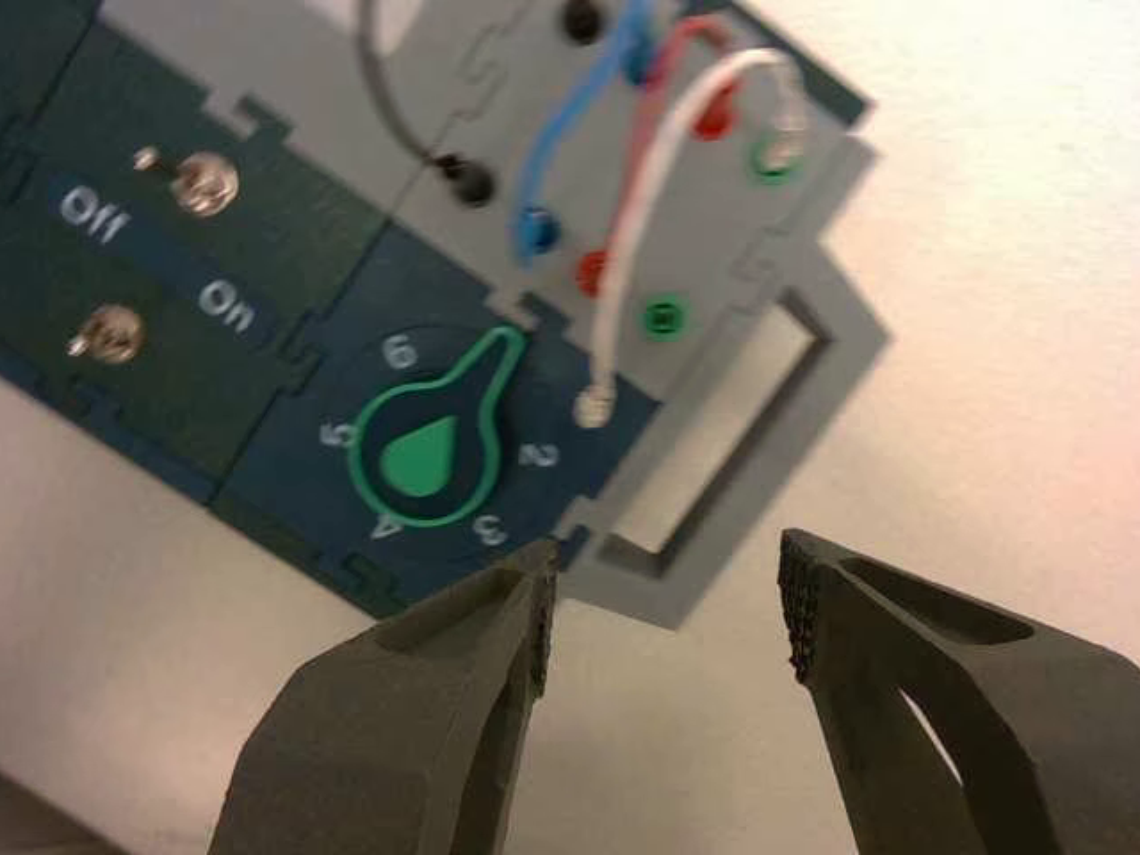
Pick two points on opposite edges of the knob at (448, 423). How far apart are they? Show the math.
Physical size ≈ 3.8 cm
Endpoints: (365, 407), (499, 434)
Apparent size = √((499 - 365)² + (434 - 407)²) = 137 px
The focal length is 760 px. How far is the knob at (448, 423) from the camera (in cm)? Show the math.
Depth = focal length × physical size / apparent size = 760 × 3.8 / 137 = 21.1 cm
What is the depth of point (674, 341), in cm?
23.1
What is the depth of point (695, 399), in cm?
23.4
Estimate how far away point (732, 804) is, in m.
0.35
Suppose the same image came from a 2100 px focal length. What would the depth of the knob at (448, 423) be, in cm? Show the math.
Depth = focal length × physical size / apparent size = 2100 × 3.8 / 137 = 58.2 cm
